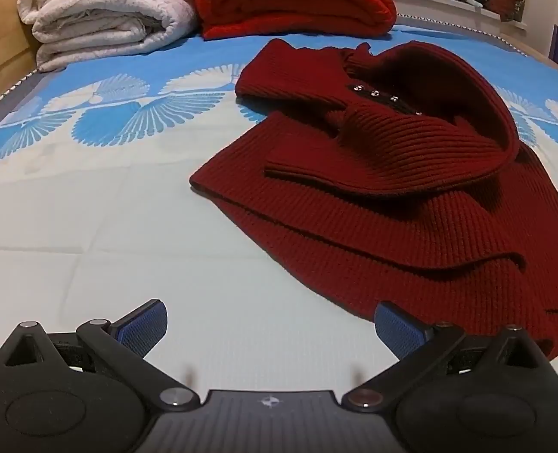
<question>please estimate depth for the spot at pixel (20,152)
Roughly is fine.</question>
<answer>43 centimeters.</answer>
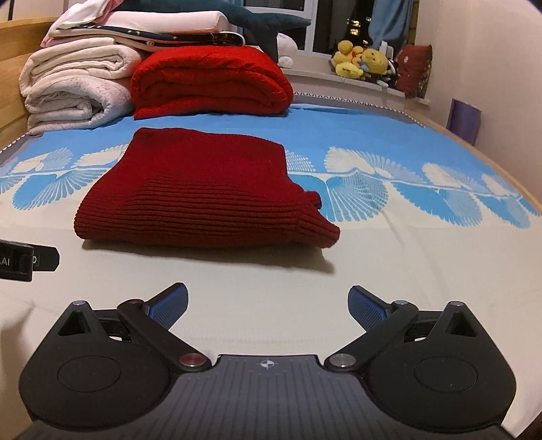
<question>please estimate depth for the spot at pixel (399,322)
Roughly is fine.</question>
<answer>7 centimeters.</answer>
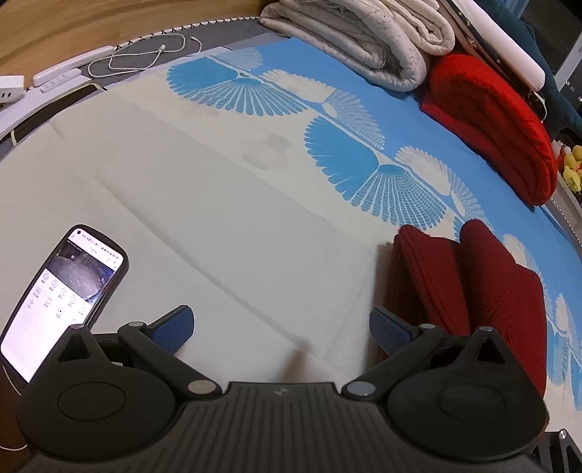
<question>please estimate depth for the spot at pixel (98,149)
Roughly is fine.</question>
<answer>27 centimeters.</answer>
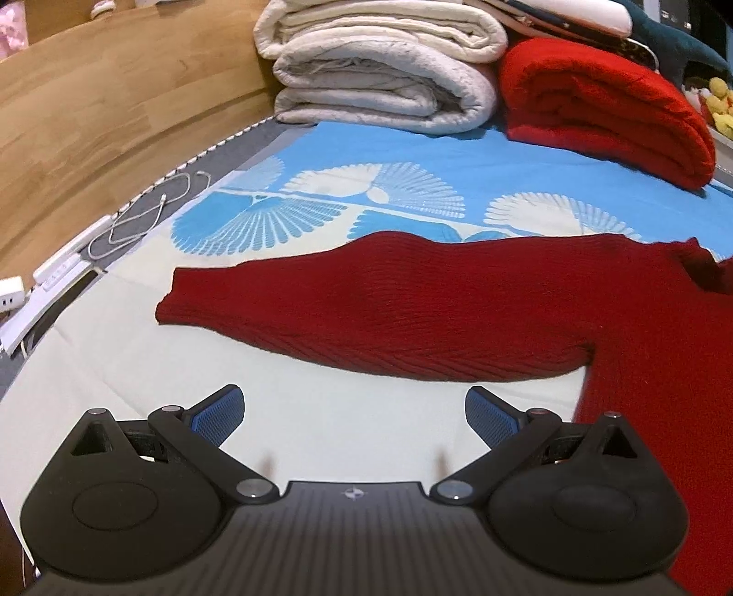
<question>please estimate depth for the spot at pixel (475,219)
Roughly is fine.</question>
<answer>40 centimeters.</answer>
